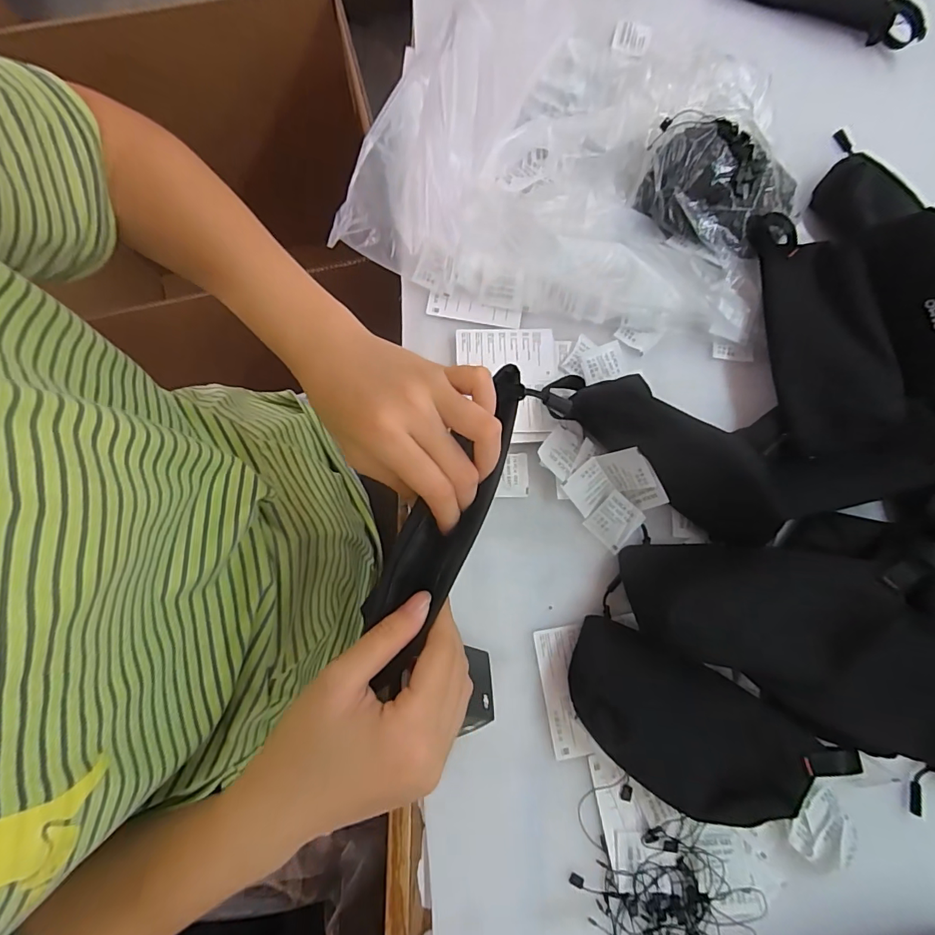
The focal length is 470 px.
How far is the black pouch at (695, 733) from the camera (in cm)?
35.8
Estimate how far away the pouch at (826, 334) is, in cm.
40.3
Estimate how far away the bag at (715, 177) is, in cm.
43.9
